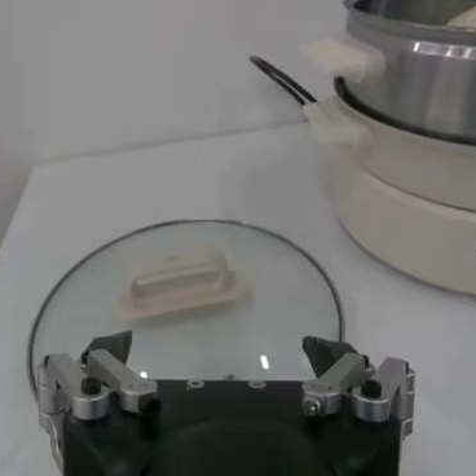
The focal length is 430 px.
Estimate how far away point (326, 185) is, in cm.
53.0
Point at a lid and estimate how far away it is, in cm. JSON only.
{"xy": [221, 295], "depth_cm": 36.4}
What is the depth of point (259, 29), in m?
0.585
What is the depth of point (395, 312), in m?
0.366
